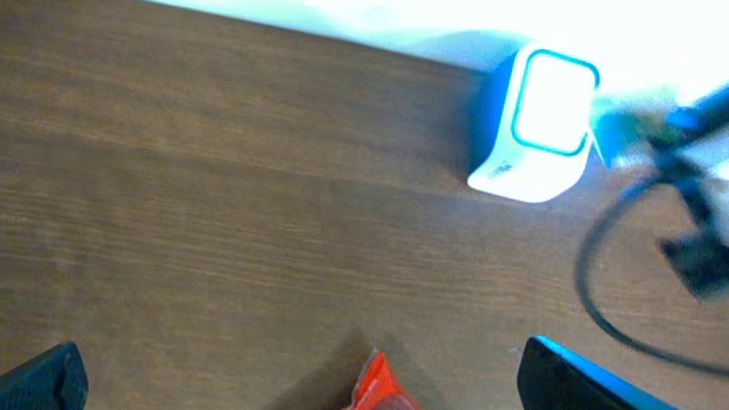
If only the left half of the picture were blacked out, would the glowing barcode scanner be mostly blacked out too?
no
Which half of the photo should I crop off to keep the glowing barcode scanner, left or right?
left
